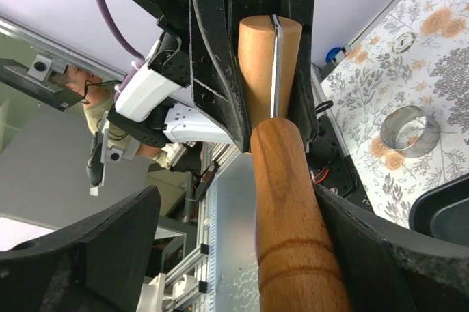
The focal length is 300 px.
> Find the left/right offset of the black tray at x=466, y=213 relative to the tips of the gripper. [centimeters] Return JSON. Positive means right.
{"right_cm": 26.8}
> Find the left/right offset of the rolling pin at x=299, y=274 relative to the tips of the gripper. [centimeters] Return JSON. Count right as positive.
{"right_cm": 2.1}
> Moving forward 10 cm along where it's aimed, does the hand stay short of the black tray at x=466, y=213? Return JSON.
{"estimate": false}
